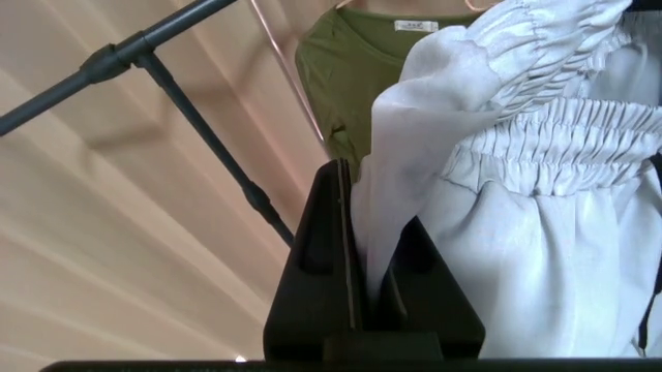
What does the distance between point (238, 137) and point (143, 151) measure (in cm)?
18.0

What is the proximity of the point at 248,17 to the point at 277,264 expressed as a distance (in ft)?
2.078

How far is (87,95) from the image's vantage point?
0.552 metres

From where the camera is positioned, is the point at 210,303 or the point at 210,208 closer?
the point at 210,208

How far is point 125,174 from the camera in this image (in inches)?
25.55

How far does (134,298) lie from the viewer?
0.853 metres

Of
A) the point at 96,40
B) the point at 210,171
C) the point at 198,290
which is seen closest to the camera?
the point at 96,40

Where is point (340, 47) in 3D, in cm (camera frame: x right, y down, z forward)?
(1.9, -19.4, 47.1)

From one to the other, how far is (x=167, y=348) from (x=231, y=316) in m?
0.227

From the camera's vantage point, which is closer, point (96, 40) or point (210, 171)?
point (96, 40)

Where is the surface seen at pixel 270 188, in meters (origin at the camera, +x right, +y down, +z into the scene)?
(-0.135, 0.007, 0.798)

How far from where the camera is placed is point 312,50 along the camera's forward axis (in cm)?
49.7

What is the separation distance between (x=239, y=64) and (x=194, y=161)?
21.3cm

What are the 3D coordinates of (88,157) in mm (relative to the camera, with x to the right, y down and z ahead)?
(-434, -50, 606)

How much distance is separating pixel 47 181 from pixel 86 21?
311mm

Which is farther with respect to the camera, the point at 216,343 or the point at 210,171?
the point at 216,343

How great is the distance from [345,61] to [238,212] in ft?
1.473

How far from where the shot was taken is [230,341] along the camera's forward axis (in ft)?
3.653

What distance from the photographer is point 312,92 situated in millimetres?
570

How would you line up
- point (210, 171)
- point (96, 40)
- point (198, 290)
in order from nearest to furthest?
point (96, 40) < point (210, 171) < point (198, 290)

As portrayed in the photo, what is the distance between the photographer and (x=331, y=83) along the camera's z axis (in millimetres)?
529

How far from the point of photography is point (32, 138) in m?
0.558

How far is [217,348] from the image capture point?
1.114 meters
